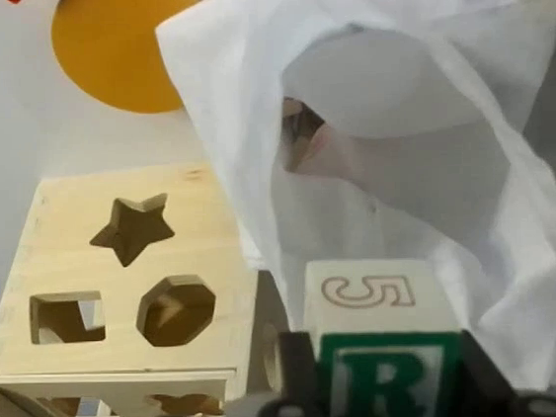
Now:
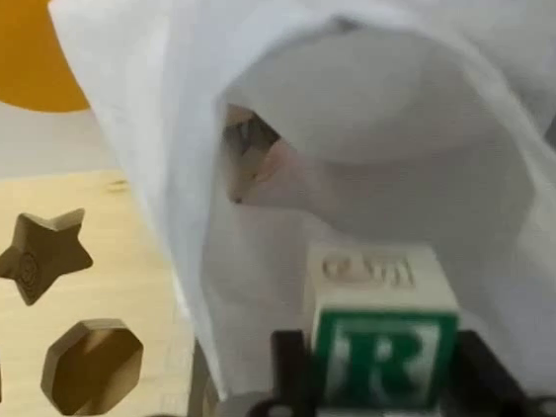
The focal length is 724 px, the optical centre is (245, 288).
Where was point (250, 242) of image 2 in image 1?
[299, 202]
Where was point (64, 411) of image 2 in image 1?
[154, 343]
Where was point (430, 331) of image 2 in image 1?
moved
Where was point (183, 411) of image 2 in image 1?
[247, 341]
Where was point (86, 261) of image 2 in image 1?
[169, 232]
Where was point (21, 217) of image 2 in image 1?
[116, 202]
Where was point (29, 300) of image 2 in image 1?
[124, 263]
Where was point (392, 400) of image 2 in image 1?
moved
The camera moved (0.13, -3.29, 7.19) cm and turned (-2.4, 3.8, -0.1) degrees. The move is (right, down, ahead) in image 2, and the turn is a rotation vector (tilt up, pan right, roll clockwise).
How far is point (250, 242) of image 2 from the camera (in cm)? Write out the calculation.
In image 1: (299, 202)
Lens distortion: small
With the camera's turn undone = (299, 202) rotated by (2.4, -3.8, 0.1) degrees = (251, 171)
Disparity in y = 171 - 242 = -71 px
Pixels from centre = 171 - 288 = -117 px
Depth = (focal length * move down - pixels from centre * move ahead) / disparity = (724 * (-3.29) - (-117) * 7.19) / (-71) = (-2381.96 - (-841.23)) / (-71) = -1540.73 / (-71) = 21.7 cm
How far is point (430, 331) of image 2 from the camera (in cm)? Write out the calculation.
In image 1: it moved, so can't triangulate
Depth by eye ~ 14.8 cm
